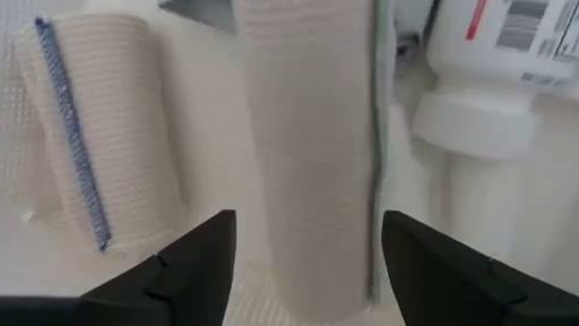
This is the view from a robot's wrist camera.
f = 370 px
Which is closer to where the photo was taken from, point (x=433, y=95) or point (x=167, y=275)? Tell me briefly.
Going with point (x=167, y=275).
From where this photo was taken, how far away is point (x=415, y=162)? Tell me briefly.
Depth: 7.2 in.
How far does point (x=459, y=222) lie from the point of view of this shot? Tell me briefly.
Depth: 7.1 in.
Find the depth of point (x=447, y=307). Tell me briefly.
Estimated at 3.0 in.
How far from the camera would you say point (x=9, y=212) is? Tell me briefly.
It's about 8.5 in away.
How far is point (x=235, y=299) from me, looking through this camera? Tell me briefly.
Around 8.1 in.
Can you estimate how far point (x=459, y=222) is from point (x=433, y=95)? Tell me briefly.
Around 2.4 in.
